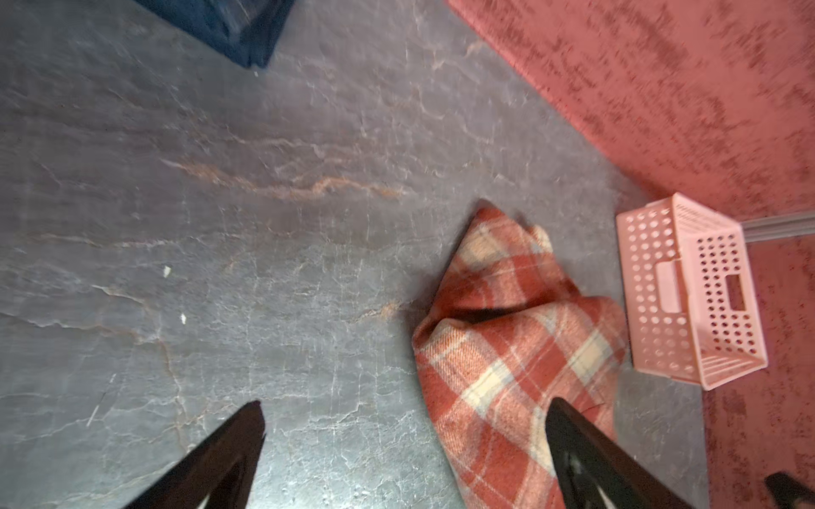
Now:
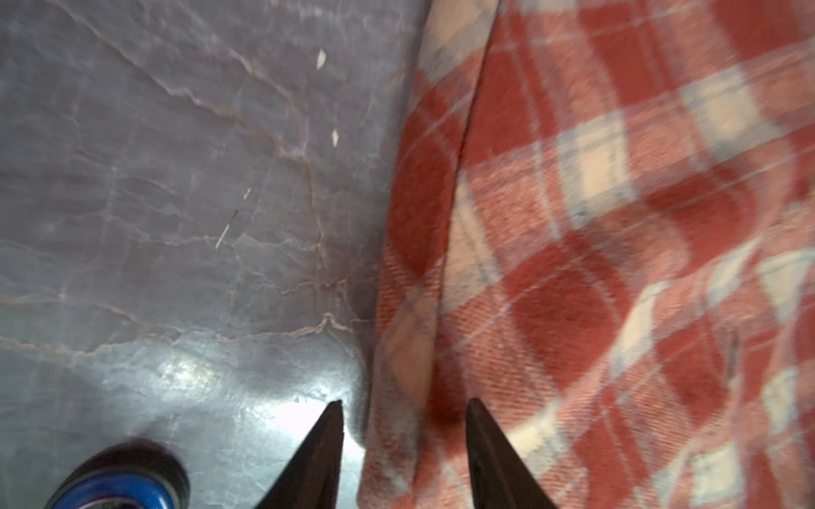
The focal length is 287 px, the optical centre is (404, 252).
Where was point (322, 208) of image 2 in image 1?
[178, 369]
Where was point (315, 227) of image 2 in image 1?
[173, 384]
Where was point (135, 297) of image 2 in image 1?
[11, 489]
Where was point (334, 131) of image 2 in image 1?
[182, 314]
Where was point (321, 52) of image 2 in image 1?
[167, 265]
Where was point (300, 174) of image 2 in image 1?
[157, 351]
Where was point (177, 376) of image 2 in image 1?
out of view
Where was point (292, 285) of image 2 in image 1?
[157, 433]
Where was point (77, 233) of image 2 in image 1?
out of view
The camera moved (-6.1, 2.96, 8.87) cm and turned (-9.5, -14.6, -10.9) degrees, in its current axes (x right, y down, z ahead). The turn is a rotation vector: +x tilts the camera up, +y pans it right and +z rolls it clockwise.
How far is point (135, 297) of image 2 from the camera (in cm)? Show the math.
In image 1: (11, 489)
Lens distortion: small, but non-square pixels can throw off triangulation
Estimated depth ≈ 10.5 cm
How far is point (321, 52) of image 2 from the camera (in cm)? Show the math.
In image 1: (167, 265)
Lens distortion: small, but non-square pixels can throw off triangulation
Estimated depth ≈ 11.7 cm
